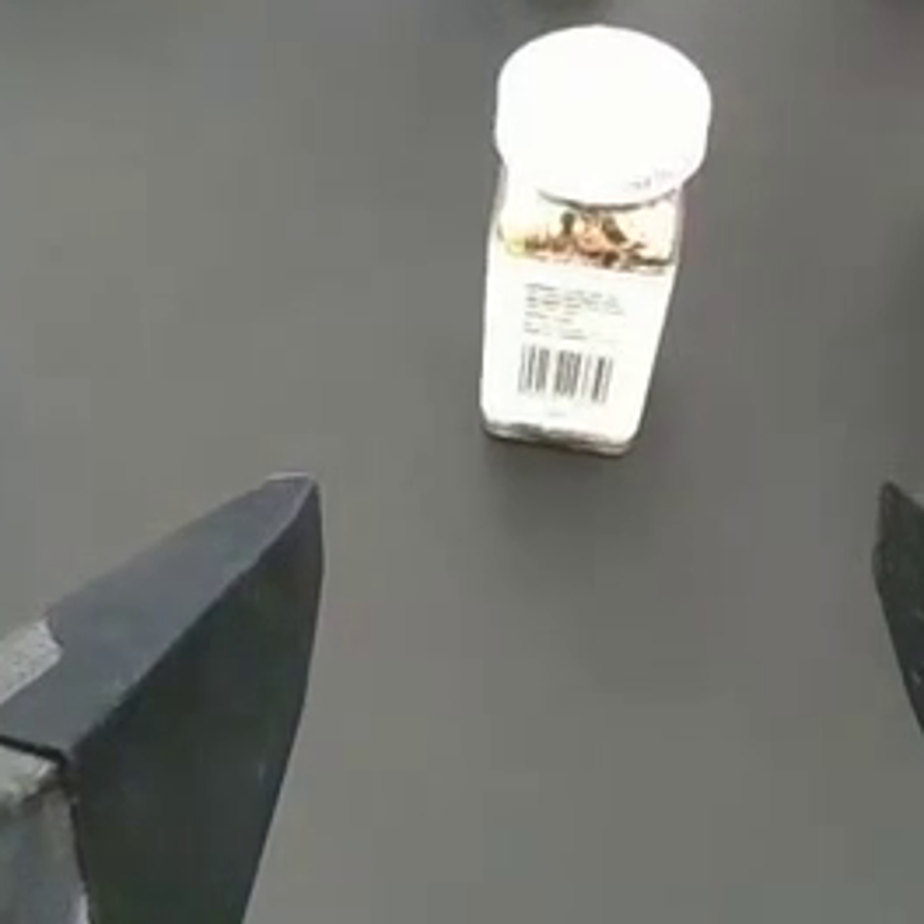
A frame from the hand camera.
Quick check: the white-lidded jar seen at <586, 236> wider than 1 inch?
Yes
